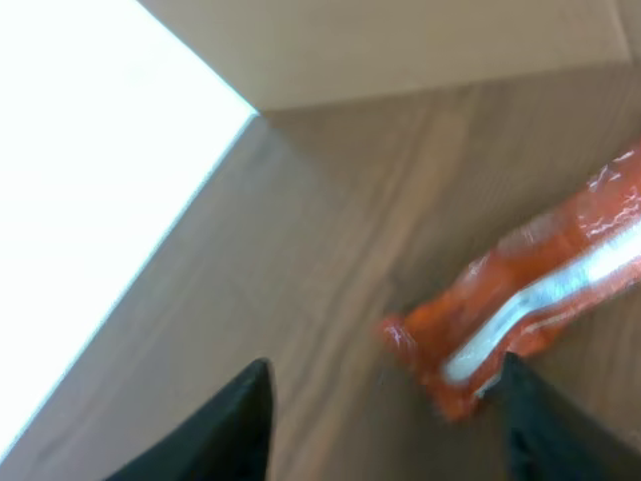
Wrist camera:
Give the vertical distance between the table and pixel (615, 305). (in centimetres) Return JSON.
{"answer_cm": 0.0}
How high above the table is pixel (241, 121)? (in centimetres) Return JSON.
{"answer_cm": 2.7}
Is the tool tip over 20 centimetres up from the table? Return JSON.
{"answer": false}
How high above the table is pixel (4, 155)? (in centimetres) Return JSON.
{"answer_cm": 16.8}
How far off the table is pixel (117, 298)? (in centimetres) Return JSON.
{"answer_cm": 1.8}
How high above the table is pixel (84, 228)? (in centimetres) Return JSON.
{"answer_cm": 8.3}
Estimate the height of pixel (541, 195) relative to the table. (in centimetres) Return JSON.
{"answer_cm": 0.0}
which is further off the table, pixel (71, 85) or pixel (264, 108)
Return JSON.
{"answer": "pixel (71, 85)"}
